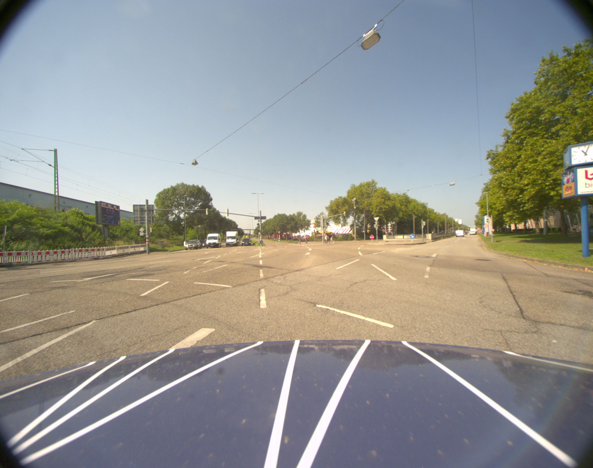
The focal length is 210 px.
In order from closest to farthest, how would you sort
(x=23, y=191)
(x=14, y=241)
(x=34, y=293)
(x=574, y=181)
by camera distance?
(x=34, y=293), (x=574, y=181), (x=14, y=241), (x=23, y=191)

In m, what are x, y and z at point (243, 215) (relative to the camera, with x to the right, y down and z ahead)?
(-8.96, -3.45, 34.51)

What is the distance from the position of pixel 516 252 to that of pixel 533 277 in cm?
856

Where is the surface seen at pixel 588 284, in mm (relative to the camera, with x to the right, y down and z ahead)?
(8888, 1479, 6373)

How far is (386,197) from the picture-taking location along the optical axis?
54793 mm

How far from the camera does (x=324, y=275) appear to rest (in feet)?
25.6

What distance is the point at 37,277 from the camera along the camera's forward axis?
1046cm

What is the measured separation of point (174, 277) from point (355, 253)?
11.3m

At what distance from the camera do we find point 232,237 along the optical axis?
137 feet

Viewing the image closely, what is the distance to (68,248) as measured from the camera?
19.1 metres

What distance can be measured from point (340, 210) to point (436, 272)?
49.1 m

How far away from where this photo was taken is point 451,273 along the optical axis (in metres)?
7.94

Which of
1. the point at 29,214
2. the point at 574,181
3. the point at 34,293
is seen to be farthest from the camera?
the point at 29,214

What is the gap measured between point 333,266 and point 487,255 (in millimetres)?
11730

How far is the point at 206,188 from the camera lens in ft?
140

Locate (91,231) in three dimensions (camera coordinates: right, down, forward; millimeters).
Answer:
(-24236, -613, 24517)

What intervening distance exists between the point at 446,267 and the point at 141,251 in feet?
104

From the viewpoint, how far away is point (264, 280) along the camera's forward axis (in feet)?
23.7

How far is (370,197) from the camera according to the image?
62.1 meters

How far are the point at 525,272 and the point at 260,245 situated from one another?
35.4 m

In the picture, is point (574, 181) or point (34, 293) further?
point (574, 181)

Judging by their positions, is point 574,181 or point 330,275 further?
point 574,181

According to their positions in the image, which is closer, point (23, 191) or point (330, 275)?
point (330, 275)
